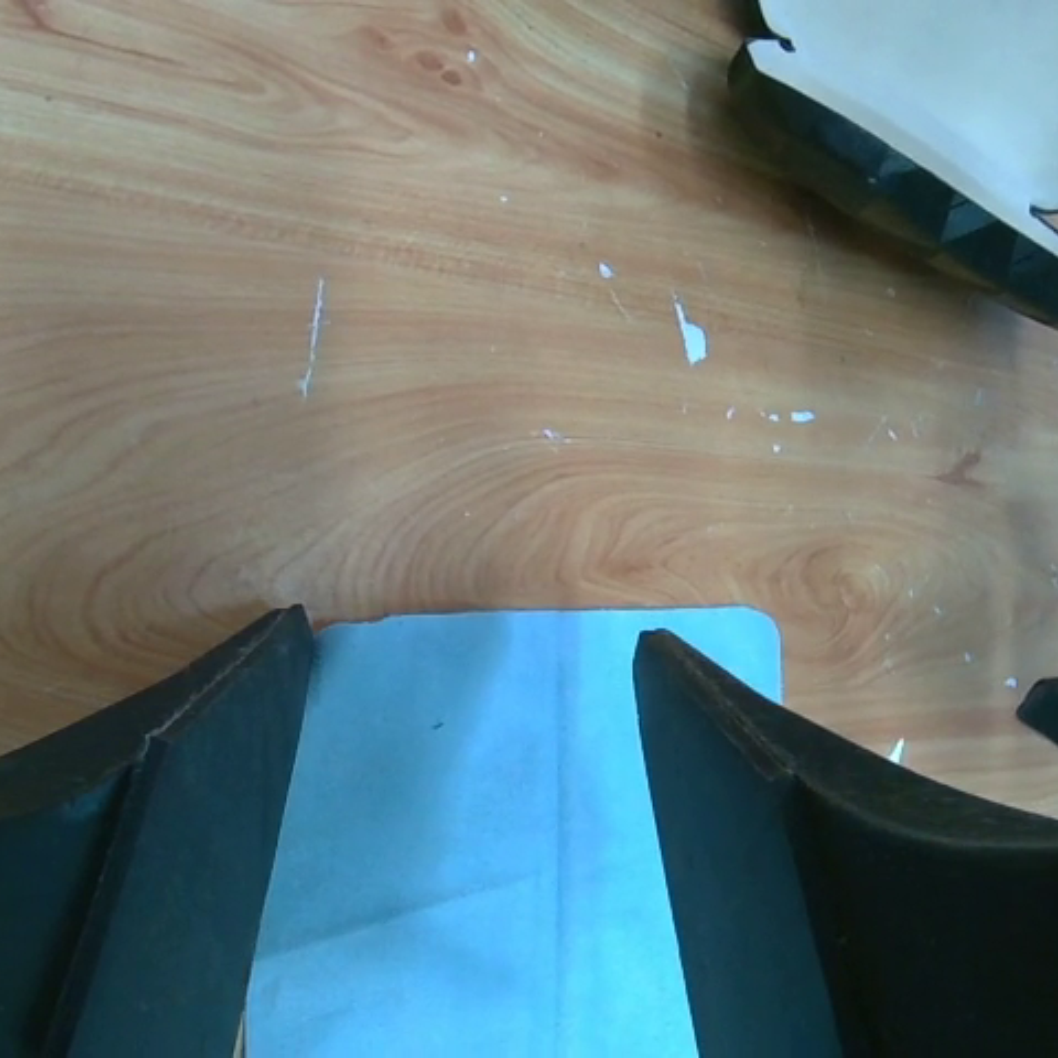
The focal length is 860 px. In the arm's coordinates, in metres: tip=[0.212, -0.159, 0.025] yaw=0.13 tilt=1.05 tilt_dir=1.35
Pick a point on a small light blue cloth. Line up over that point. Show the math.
Small light blue cloth: at (470, 902)
Spot straight below the gripper: (415, 639)
Gap right in the image ≈ 0.015 m
Gap up in the image ≈ -0.052 m
Image right, in the arm's axes = (cos(yaw), sin(yaw)) = (cos(0.13), sin(0.13)) = (0.992, 0.130)
Image up, in the arm's axes = (-sin(yaw), cos(yaw)) = (-0.130, 0.992)
Move = gap right × image right + gap up × image up = 0.015 × (0.992, 0.130) + (-0.052) × (-0.130, 0.992) = (0.022, -0.050) m
Goal = tip + move = (0.212, -0.159) + (0.022, -0.050) = (0.234, -0.209) m
Length of the move = √(0.022² + (-0.050)²) = 0.055 m
Lined up before the move (within 0.02 m)? 0.055 ≥ 0.02, so no
